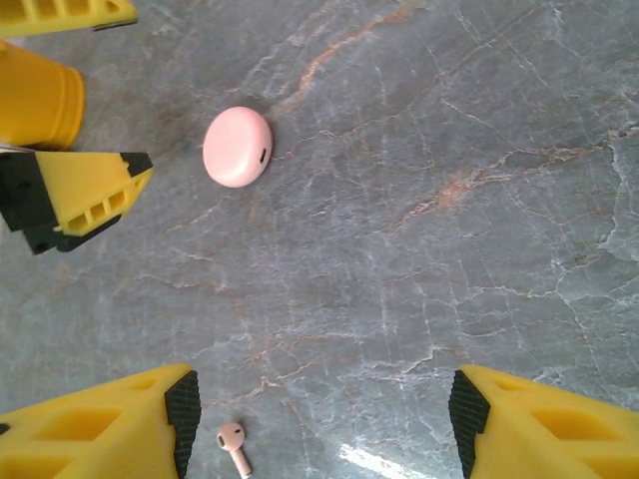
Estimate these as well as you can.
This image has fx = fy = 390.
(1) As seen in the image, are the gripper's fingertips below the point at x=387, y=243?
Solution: Yes.
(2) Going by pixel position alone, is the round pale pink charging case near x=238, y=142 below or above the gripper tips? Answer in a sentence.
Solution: In the camera image, the round pale pink charging case near x=238, y=142 is above the gripper tips.
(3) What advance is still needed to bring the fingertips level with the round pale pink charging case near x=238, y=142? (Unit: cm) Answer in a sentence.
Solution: The forward offset of the round pale pink charging case from the gripper's fingertips along the gripper's pointing direction is 16.3 cm.
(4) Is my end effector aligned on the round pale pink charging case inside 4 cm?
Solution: no
